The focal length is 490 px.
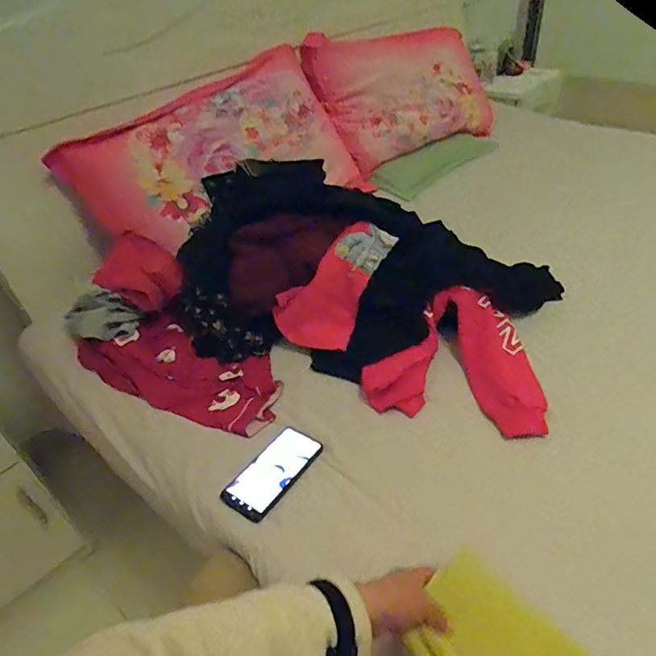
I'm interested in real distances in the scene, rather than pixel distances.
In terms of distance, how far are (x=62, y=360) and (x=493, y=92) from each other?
189.8 cm

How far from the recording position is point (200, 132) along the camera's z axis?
1070mm

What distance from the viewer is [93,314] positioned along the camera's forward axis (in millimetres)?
934

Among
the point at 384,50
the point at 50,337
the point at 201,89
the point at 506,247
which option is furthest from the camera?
the point at 384,50

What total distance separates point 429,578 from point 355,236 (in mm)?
625

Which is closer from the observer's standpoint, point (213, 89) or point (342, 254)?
point (342, 254)

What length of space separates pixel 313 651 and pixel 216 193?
90.1 centimetres

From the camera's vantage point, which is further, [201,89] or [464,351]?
[201,89]

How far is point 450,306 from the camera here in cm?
90.5

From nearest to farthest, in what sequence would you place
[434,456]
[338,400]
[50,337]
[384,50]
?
[434,456] < [338,400] < [50,337] < [384,50]

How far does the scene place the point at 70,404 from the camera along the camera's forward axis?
41.38 inches

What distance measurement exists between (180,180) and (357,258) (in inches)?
16.69

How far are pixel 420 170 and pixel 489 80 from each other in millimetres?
802

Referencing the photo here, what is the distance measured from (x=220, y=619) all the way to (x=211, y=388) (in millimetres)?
554

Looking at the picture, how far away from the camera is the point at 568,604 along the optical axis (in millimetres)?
706

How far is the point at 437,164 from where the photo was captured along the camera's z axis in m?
1.543

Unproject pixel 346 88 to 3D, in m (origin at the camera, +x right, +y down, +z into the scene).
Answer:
(0.052, -0.685, 1.398)

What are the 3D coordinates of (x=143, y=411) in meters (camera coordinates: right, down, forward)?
(-0.391, 0.177, 1.040)

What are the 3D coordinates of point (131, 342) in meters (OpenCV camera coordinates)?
(-0.367, 0.026, 0.916)

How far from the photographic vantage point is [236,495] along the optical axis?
70.7 cm

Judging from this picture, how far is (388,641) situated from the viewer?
55.3cm

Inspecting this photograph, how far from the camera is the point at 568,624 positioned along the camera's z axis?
0.691m

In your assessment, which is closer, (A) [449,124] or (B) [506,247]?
(B) [506,247]
